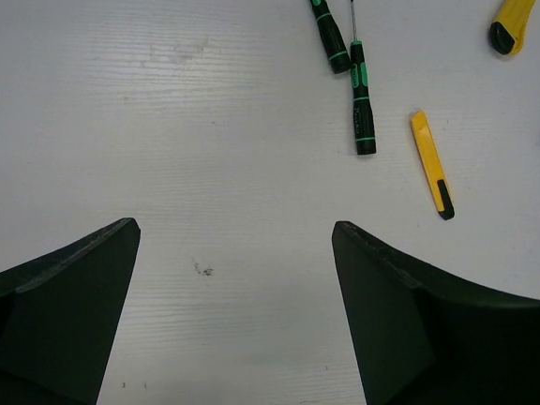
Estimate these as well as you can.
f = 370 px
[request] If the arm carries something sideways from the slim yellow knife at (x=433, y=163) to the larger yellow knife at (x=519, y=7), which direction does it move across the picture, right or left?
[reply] Right
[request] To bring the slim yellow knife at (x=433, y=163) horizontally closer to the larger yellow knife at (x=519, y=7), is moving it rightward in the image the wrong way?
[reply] No
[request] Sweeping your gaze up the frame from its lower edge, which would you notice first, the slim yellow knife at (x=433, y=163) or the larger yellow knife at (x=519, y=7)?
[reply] The slim yellow knife
